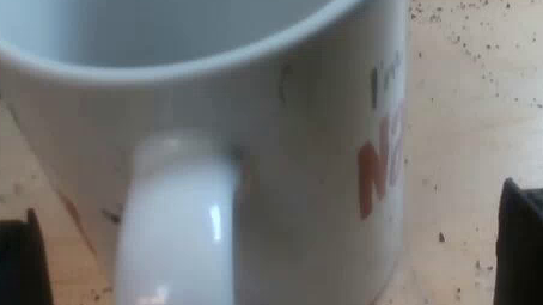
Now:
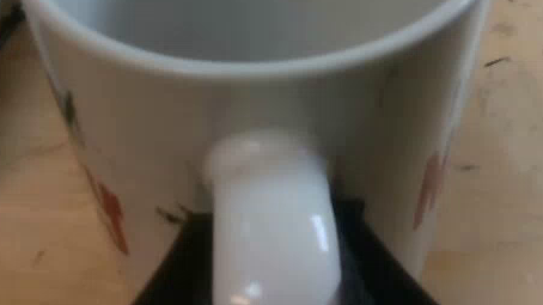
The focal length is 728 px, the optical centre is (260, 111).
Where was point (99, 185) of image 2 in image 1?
moved
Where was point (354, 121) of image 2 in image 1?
moved
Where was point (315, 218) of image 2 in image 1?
moved
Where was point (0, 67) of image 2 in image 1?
out of view
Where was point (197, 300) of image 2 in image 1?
on the gripper
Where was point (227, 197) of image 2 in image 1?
moved
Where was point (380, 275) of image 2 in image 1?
on the gripper
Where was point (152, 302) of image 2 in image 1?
on the gripper
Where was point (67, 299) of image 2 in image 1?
out of view
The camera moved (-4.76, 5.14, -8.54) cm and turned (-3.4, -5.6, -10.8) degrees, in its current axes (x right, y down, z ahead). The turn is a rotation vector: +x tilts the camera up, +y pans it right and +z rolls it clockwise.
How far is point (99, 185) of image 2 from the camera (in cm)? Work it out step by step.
Match in image 1: it moved, so can't triangulate
Depth ≈ 13.0 cm
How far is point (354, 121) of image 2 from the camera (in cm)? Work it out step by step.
Match in image 1: it moved, so can't triangulate
Depth ≈ 11.0 cm
